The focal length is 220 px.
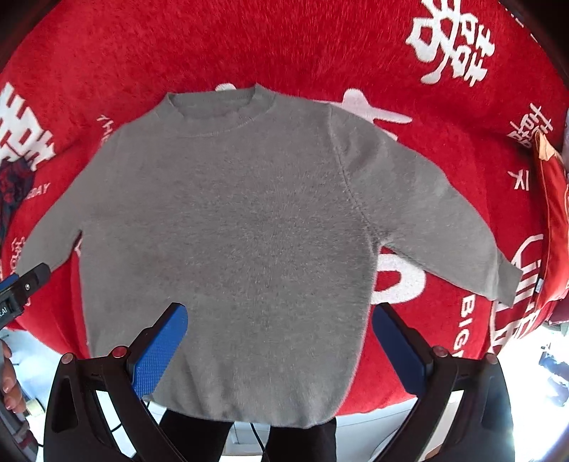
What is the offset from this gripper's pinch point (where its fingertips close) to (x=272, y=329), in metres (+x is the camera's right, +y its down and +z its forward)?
(-0.011, 0.059, 0.095)

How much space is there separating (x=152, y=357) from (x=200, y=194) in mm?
213

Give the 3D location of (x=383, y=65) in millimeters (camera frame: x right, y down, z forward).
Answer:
(143, -246, 207)

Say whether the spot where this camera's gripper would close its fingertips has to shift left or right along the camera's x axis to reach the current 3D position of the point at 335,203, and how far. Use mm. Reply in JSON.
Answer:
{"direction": "right", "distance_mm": 60}

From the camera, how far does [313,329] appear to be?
0.734 ft

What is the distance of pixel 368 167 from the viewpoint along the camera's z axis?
0.247 meters

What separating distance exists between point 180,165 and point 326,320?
26.7 centimetres

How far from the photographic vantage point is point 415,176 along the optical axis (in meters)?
0.243

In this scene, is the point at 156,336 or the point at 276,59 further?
the point at 276,59

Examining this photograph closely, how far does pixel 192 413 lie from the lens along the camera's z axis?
0.743 feet

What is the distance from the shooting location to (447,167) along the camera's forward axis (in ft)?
0.849

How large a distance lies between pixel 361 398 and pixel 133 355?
11.52 inches

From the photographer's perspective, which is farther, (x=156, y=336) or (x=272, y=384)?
(x=272, y=384)

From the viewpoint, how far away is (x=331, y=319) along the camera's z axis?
225 mm

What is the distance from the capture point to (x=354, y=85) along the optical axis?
26.1 cm

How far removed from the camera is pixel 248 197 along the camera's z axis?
0.248 metres

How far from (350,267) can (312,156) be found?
14.0 cm

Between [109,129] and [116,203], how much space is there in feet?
0.689

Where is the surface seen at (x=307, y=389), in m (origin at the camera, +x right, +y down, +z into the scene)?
(0.032, 0.180, 0.221)

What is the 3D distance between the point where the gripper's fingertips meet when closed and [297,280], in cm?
10.4

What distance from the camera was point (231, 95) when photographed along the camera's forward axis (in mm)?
273

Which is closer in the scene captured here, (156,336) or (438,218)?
(156,336)

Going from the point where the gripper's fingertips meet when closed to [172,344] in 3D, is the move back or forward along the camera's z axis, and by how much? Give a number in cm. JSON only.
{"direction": "back", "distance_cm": 3.7}

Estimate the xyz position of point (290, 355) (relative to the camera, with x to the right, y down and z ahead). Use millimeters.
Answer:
(10, 127, 221)

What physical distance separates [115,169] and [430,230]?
477mm
